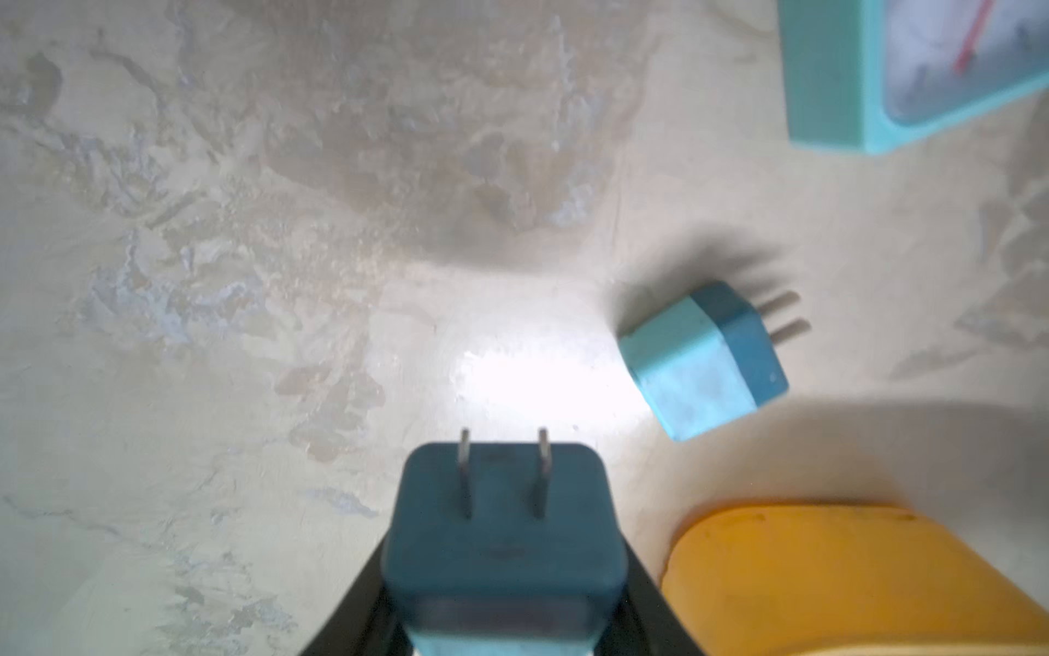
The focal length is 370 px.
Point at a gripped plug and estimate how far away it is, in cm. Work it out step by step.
Pixel: (501, 540)
Edge pixels: (384, 543), (624, 543)
Span in pixels = 624 - 384 = 240 px
Actual span: about 4.3 cm
Depth = focal length * actual span / span in pixels = 370 * 4.3 / 240 = 6.6 cm
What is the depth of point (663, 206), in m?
0.129
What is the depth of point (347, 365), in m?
0.159
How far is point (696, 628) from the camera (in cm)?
15.7
